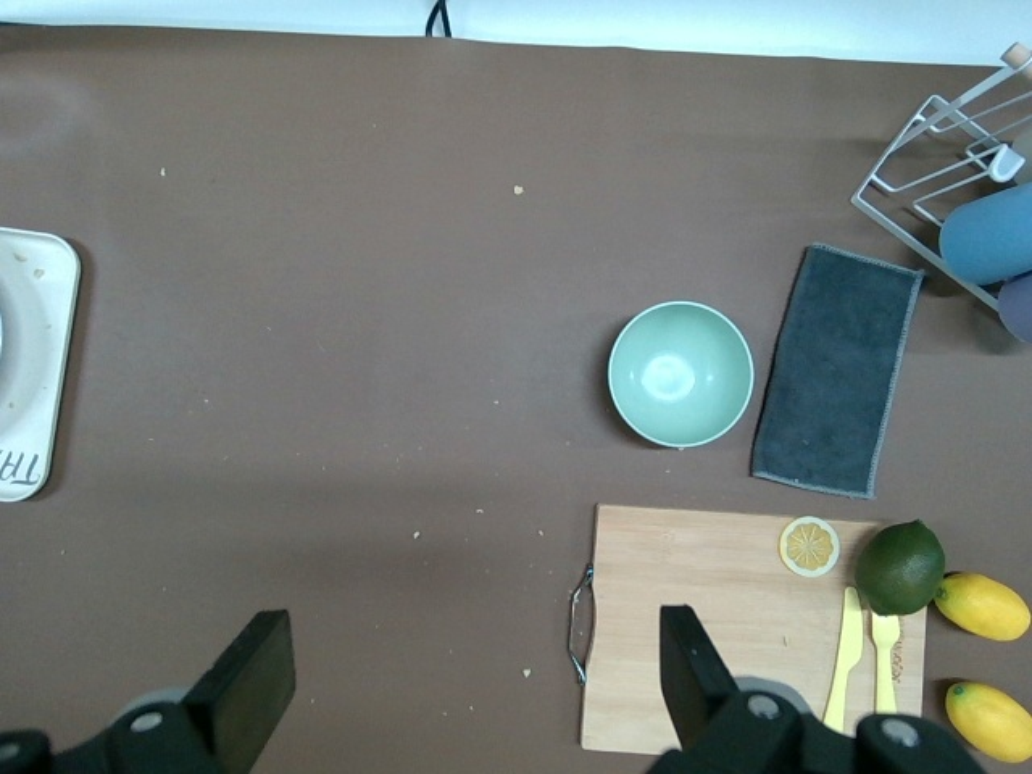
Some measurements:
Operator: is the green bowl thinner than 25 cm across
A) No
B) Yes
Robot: B
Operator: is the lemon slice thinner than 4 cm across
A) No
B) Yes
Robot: A
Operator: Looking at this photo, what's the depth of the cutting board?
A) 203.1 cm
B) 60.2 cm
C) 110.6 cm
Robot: B
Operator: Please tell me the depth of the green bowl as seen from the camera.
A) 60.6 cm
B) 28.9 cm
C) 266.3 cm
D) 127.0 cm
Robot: A
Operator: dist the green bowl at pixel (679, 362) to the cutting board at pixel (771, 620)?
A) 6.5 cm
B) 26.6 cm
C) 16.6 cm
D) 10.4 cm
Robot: B
